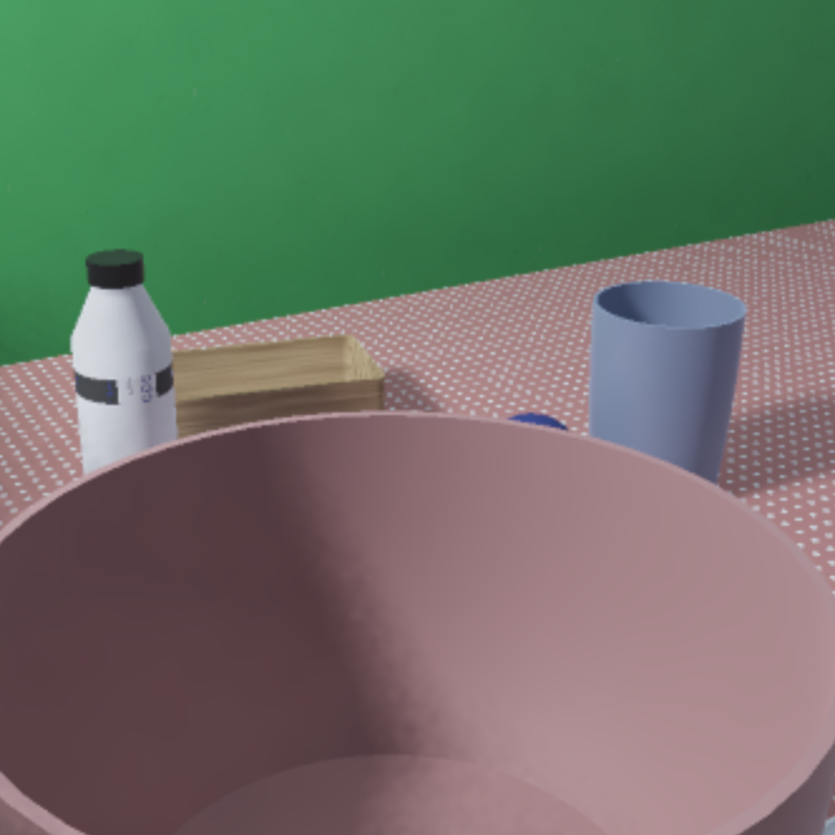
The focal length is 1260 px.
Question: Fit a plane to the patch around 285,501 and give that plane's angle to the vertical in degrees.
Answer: 2

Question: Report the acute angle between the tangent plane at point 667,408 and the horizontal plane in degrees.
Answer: 88

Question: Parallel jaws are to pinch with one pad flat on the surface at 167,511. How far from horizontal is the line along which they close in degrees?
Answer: 2

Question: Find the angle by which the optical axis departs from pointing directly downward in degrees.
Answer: 66

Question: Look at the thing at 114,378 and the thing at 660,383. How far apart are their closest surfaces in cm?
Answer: 23.5

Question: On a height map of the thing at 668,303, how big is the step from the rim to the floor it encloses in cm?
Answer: 10.8

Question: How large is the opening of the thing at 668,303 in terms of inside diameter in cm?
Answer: 8.0

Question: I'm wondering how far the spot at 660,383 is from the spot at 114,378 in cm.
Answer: 29.2

